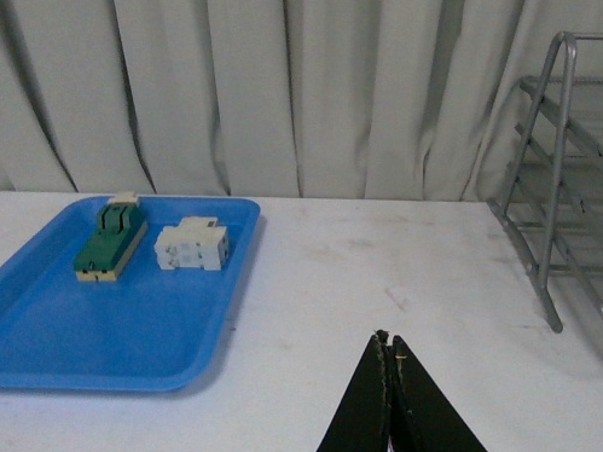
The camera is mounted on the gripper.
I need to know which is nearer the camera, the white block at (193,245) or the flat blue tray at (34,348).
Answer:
flat blue tray
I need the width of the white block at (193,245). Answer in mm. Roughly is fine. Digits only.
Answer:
81
